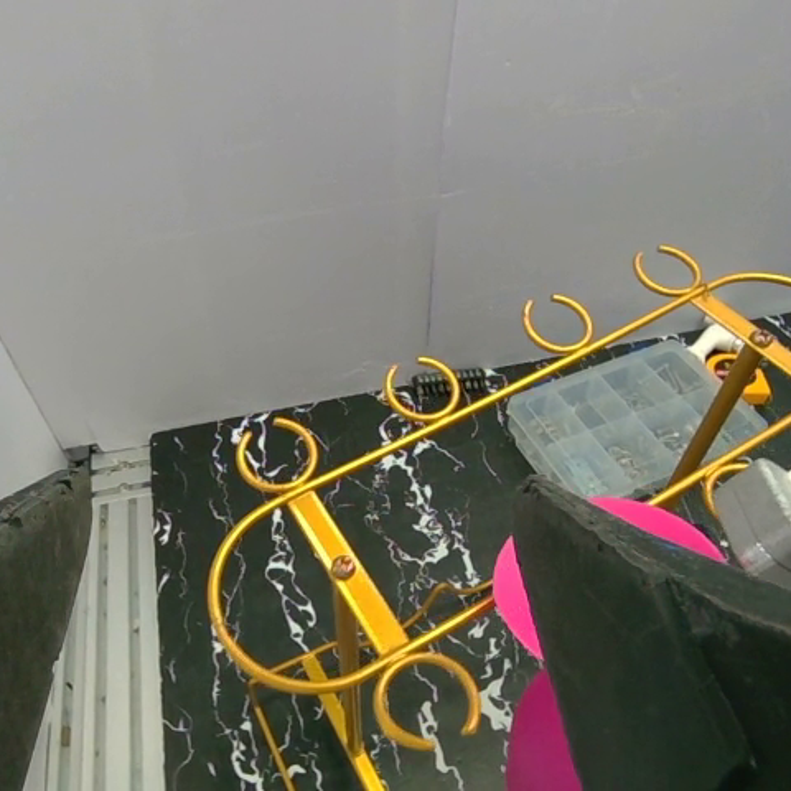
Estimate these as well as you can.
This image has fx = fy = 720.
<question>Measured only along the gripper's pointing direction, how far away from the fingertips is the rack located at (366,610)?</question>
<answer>1.1 in</answer>
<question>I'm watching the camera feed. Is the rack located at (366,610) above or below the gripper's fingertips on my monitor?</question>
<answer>below</answer>
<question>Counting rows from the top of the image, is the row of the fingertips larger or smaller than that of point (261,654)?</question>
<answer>smaller</answer>
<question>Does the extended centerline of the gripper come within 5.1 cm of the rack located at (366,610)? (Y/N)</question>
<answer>N</answer>
